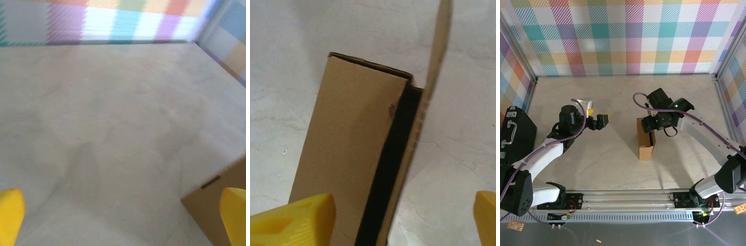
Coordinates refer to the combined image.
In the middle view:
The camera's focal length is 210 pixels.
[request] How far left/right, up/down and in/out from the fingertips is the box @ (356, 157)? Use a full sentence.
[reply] Along the gripper's own axes, the box @ (356, 157) is offset from the fingertips by 26 mm to the left, 7 mm up and 27 mm forward.
